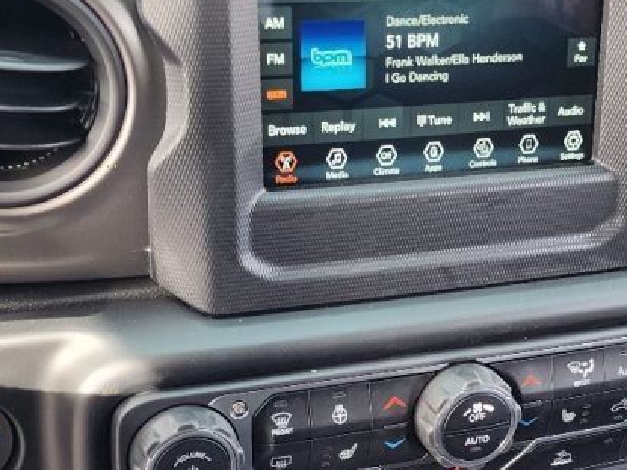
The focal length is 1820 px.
What's the depth to the climate control panel?
~0.845 m
Camera-to-infotainment screen bezel range?
~0.822 m
If I'm looking through this camera, how far away is the touchscreen infotainment display?
~0.813 m
